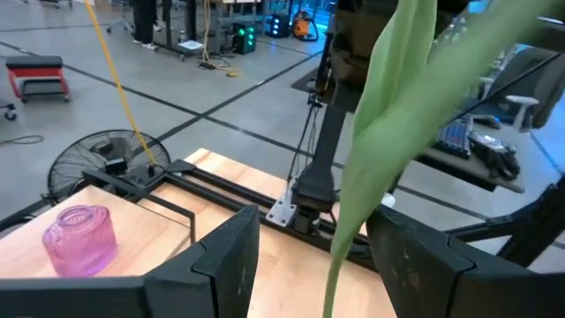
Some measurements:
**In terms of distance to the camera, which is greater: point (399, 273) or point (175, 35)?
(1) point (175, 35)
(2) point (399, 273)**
1

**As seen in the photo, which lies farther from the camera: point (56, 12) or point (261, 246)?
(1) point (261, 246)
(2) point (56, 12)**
2

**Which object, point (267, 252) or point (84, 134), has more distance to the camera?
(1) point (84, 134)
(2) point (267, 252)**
1

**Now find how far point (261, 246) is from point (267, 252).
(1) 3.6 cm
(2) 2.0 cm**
2

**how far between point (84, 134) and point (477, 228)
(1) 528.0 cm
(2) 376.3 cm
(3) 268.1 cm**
3

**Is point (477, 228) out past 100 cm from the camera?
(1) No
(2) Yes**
1

